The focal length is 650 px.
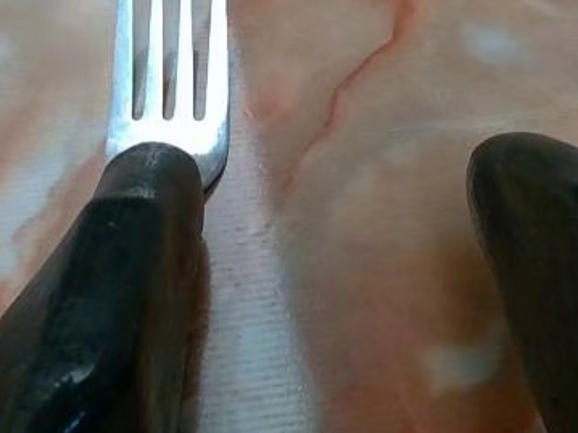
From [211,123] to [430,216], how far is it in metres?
0.044

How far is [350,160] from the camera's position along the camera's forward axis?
125 mm

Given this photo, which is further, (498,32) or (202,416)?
(498,32)

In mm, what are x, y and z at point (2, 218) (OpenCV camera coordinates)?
(-52, 0, 113)

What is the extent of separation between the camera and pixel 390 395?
105 mm

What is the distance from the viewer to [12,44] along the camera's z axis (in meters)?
0.132

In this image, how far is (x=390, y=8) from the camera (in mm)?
145

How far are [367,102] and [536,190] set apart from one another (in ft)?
0.178

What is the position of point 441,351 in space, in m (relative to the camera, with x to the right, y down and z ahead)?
(0.024, 0.022, 0.109)

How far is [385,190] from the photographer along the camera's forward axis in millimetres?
122

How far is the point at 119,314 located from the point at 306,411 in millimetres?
49

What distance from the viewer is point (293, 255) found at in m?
0.114

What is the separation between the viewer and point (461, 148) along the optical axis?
12.8 centimetres

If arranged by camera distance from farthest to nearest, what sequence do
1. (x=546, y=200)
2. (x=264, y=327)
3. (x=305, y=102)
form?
(x=305, y=102) → (x=264, y=327) → (x=546, y=200)

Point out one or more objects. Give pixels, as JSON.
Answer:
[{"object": "silver metal fork", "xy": [171, 132]}]

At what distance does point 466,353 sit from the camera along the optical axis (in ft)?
0.358

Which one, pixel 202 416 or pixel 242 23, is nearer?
pixel 202 416

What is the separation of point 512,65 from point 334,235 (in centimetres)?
5.8
